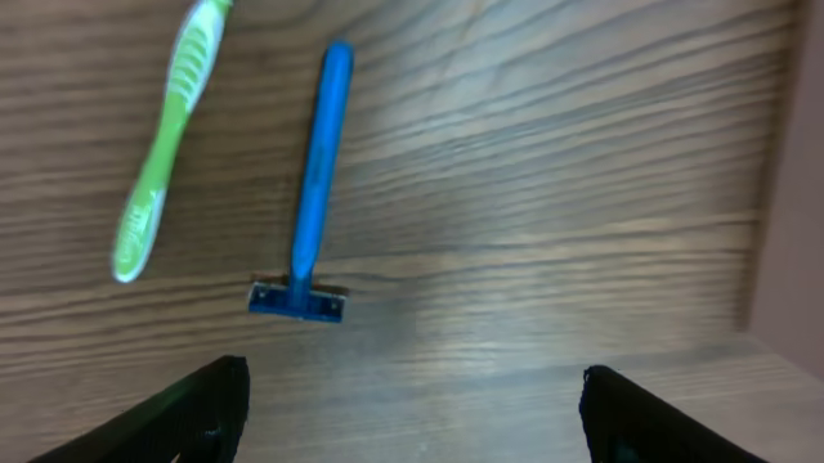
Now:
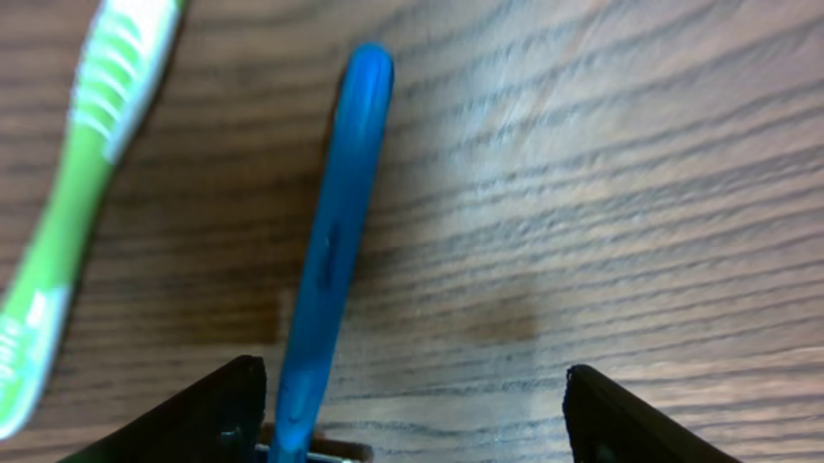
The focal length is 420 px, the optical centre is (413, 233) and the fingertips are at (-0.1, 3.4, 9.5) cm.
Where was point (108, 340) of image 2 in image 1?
[184, 224]
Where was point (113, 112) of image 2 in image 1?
[192, 84]
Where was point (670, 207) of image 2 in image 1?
[524, 137]
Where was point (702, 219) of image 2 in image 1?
[544, 144]
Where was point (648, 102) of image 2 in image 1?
[509, 72]
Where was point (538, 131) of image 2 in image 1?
[442, 92]
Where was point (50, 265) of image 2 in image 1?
[156, 175]
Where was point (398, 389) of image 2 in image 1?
[362, 252]
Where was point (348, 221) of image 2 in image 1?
[328, 146]
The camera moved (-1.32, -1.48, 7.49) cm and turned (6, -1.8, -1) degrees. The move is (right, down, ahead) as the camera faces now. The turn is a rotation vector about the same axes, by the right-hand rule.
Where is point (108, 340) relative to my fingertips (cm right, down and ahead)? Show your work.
Match in image 1: (184, 224)
Lens distortion: small
Corrected for the turn = (184, 224) rotated by (-6, 1.8, 1) degrees = (200, 264)
Disparity in x = 200 - 108 = 92 px
Pixels from centre = 200 - 413 = -213 px
Depth = (focal length * move right - pixels from centre * move ahead) / disparity = (420 * (-1.32) - (-213) * 7.49) / 92 = (-554.4 - (-1595.37)) / 92 = 1040.97 / 92 = 11.3 cm
Right of the camera: about -8.3 cm
Down from the camera: about 3.0 cm
Offset = (right, down, depth) - fingertips = (-8.3, 3.0, 11.3) - (-0.1, 3.4, 9.5) = (-8.2, -0.4, 1.8) cm
Would closing now pinch that exact spot? no
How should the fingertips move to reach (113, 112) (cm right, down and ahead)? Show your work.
Match in image 1: (192, 84)
Lens distortion: small
Corrected for the turn = (192, 84) rotated by (-6, 1.8, 1) degrees = (217, 130)
Disparity in x = 217 - 113 = 104 px
Pixels from centre = 217 - 413 = -196 px
Depth = (focal length * move right - pixels from centre * move ahead) / disparity = (420 * (-1.32) - (-196) * 7.49) / 104 = (-554.4 - (-1468.04)) / 104 = 913.64 / 104 = 8.8 cm
Right of the camera = (x - centre x) * depth / focal length = (113 - 413) * 8.8 / 420 = -6.3 cm
Down from the camera = (y - centre y) * depth / focal length = (112 - 233) * 8.8 / 420 = -2.5 cm
Offset = (right, down, depth) - fingertips = (-6.3, -2.5, 8.8) - (-0.1, 3.4, 9.5) = (-6.2, -5.9, -0.7) cm
Would closing now pinch that exact spot? no
